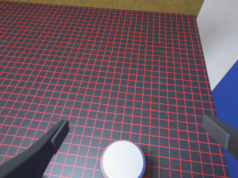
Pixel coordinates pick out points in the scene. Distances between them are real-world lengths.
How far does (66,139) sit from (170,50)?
414 mm

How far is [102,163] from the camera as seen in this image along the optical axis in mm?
239

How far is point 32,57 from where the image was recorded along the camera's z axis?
531 mm

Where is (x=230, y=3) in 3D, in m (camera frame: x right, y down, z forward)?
(1.319, -1.017, 1.965)

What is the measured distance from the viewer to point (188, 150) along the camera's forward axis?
0.367 meters

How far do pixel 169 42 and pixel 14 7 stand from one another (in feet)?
2.116

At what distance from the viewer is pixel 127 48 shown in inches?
21.83

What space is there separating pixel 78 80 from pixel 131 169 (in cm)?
31.0

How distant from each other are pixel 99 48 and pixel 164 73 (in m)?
0.227

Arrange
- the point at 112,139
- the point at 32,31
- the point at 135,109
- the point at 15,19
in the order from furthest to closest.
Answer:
the point at 15,19 → the point at 32,31 → the point at 135,109 → the point at 112,139

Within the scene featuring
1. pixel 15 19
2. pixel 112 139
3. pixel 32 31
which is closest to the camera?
pixel 112 139

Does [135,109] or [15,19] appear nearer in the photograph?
[135,109]

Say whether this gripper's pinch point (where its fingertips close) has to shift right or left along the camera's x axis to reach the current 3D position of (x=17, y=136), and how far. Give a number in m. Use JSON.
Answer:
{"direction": "left", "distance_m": 0.247}

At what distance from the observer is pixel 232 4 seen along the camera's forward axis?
6.370 feet

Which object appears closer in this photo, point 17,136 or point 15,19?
point 17,136

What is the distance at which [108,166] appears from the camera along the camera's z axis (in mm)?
236

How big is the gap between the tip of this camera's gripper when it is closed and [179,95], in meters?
0.362

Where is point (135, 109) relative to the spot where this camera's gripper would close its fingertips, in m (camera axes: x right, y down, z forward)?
(0.029, 0.027, 0.304)

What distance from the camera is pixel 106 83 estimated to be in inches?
18.54

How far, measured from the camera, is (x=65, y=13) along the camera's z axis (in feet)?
2.204

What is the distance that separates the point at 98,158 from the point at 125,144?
134mm

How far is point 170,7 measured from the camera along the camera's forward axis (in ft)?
2.146

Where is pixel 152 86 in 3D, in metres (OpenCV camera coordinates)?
(0.094, -0.007, 0.465)

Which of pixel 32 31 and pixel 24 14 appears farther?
pixel 24 14

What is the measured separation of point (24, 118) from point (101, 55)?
283mm

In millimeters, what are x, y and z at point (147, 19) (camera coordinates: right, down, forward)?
(113, -269, 645)

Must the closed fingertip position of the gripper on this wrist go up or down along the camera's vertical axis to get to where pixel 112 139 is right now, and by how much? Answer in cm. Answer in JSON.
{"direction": "down", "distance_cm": 9.2}
